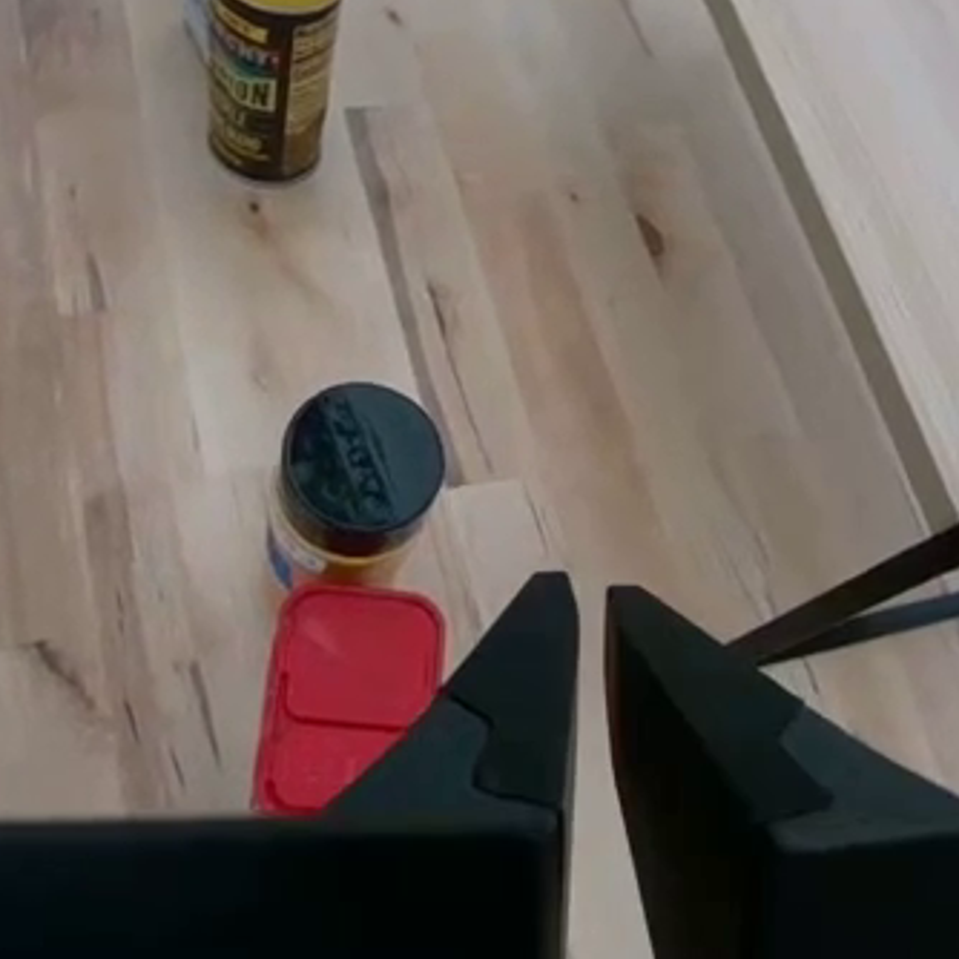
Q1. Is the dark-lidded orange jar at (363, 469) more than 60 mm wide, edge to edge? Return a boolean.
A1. false

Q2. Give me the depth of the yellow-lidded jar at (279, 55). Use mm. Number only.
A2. 347

